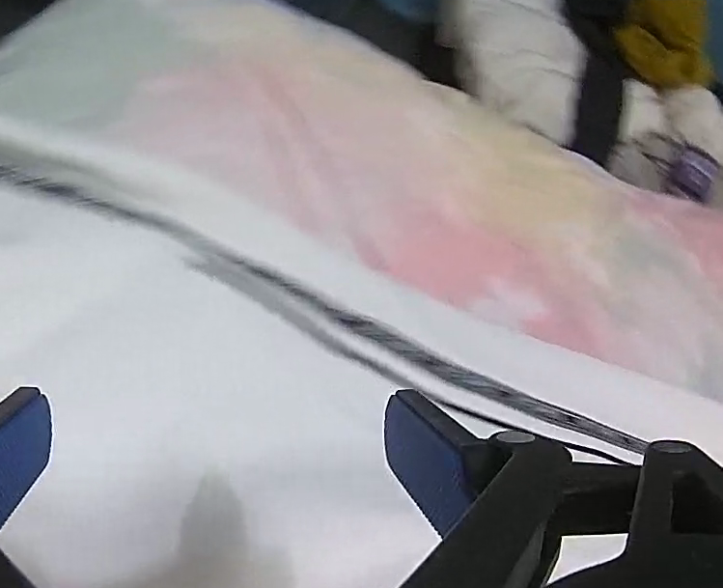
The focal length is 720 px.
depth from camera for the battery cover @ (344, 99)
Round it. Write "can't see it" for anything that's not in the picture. can't see it
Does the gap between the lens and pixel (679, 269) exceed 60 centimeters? Yes.
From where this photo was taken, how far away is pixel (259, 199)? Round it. I'd estimate 49 centimeters.
